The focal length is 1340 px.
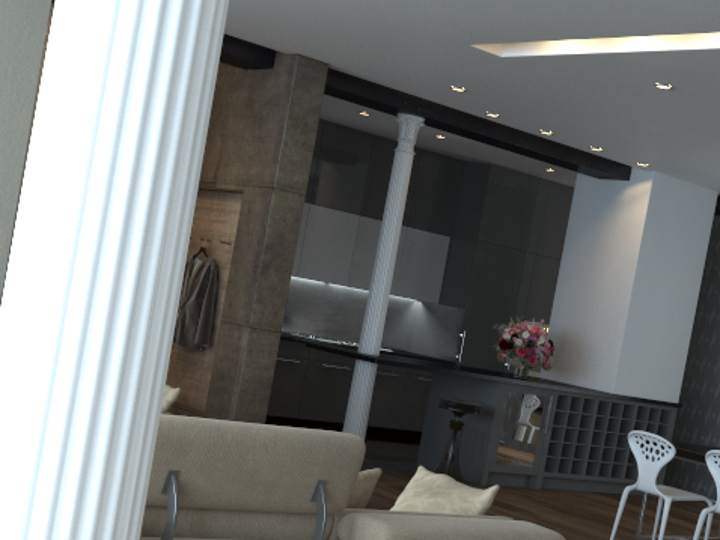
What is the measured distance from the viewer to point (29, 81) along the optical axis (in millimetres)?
8665

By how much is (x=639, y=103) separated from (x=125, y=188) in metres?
7.92

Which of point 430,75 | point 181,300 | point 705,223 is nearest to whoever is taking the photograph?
point 430,75

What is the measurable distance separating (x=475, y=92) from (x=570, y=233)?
328cm

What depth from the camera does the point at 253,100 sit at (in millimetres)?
10138

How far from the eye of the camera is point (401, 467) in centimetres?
1152

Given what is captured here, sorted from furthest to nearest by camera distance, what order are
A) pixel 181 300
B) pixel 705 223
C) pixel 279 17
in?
pixel 705 223, pixel 181 300, pixel 279 17

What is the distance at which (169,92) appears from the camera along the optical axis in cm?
136

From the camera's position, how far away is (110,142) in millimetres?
1342

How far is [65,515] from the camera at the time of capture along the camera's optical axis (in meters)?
1.34

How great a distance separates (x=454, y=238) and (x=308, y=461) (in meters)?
10.2

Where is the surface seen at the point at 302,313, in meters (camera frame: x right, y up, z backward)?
(-0.57, -0.44, -13.61)

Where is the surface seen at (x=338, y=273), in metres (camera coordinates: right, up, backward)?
(-0.21, -0.03, -13.37)

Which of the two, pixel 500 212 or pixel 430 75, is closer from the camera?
pixel 430 75

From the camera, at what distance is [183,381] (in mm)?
10557

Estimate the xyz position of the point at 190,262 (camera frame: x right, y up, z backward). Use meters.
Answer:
(-1.29, 0.05, -10.52)

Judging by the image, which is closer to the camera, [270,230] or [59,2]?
[59,2]

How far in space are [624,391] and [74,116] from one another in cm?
1110

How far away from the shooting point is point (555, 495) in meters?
11.3

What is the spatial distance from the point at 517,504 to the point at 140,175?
928cm

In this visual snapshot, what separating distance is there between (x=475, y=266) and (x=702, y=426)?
286cm

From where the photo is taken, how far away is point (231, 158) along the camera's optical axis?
1027cm

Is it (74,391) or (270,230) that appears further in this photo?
(270,230)
